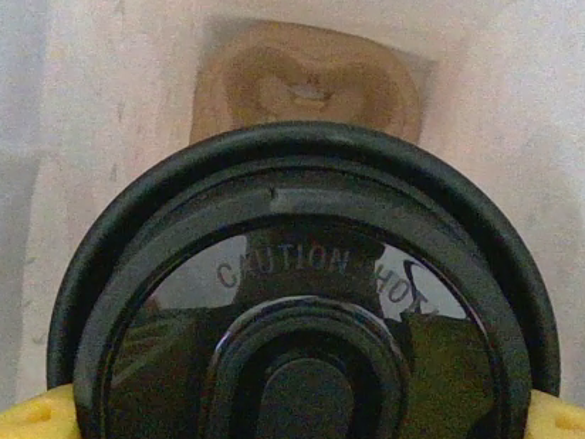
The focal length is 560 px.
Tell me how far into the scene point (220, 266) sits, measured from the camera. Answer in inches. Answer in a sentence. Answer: The camera is separated from point (220, 266) by 3.1 in.
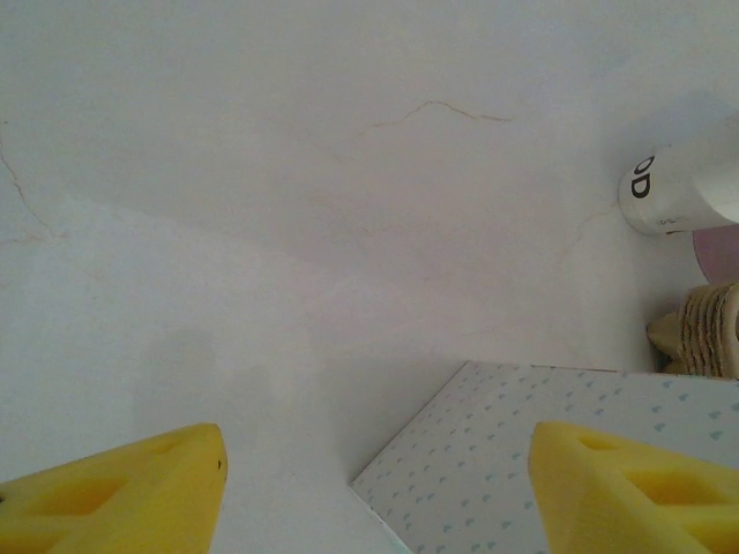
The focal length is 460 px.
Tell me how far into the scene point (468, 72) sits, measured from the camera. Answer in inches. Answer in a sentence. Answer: The camera is separated from point (468, 72) by 13.4 in.
